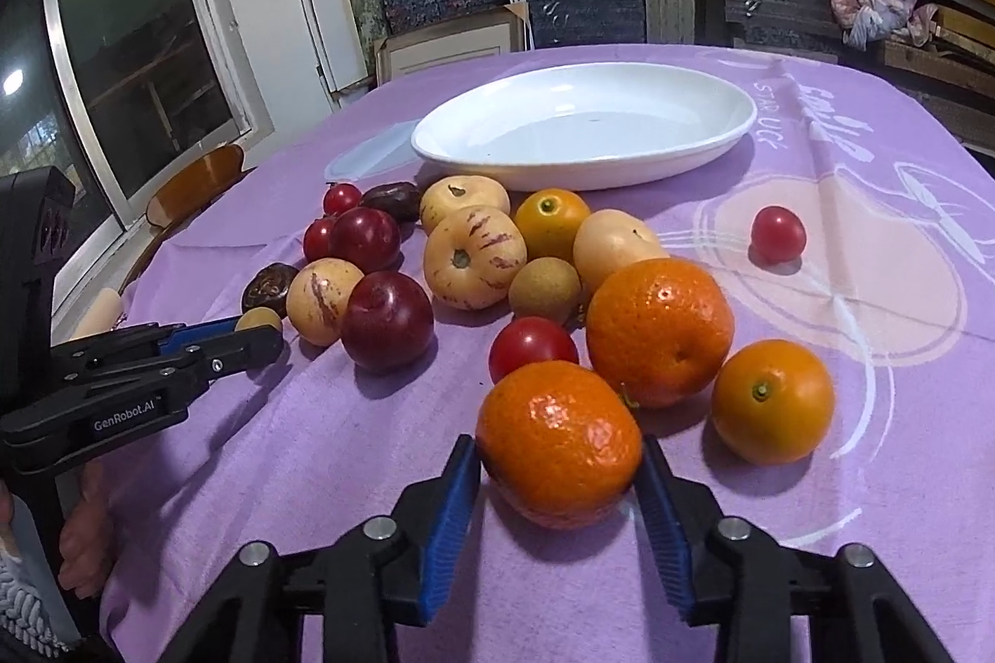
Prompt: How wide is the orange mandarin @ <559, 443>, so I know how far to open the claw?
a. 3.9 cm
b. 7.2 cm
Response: a. 3.9 cm

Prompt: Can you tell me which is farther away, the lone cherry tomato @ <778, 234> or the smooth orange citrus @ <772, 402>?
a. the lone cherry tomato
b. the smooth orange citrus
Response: a. the lone cherry tomato

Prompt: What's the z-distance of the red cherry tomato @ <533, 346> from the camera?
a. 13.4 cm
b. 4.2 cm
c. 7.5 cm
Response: a. 13.4 cm

